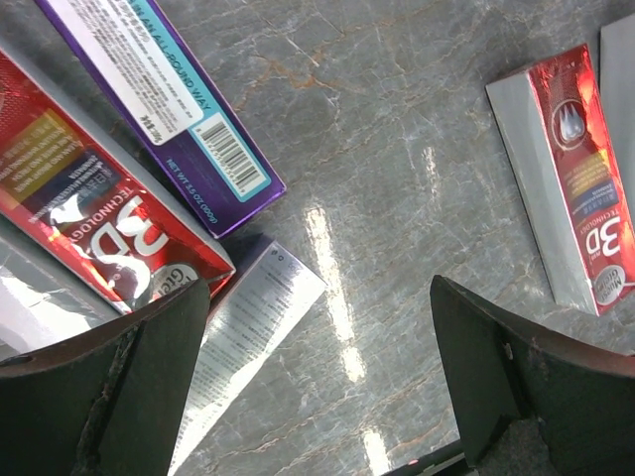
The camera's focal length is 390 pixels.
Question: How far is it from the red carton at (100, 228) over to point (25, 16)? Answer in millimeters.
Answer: about 125 mm

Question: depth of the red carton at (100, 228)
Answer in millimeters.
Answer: about 192 mm

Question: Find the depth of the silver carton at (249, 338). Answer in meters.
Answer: about 0.220 m

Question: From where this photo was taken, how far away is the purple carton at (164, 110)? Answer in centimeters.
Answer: about 19.5 cm

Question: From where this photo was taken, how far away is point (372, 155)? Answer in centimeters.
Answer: about 27.2 cm

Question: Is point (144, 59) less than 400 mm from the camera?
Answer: yes

